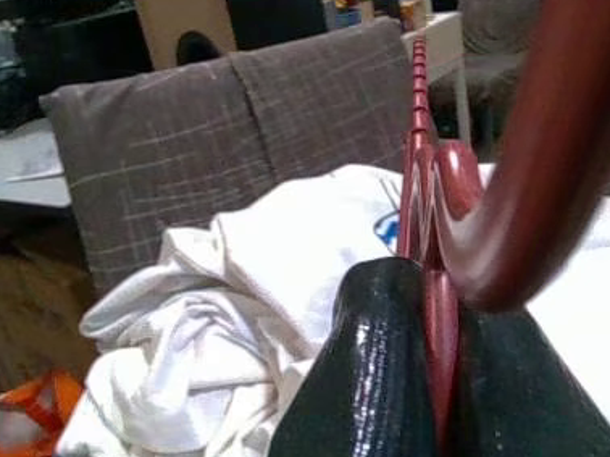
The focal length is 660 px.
Query: Give me the range from the camera to pixel (42,446).
Result: 115.0 centimeters
Query: What's the camera depth reading for pixel (215,336)?
Result: 32.9 centimeters
Query: How far back from the lens is pixel (228,152)?
Result: 64.2 centimeters
Query: Report the depth value at pixel (480,364).
Result: 6.7 centimeters
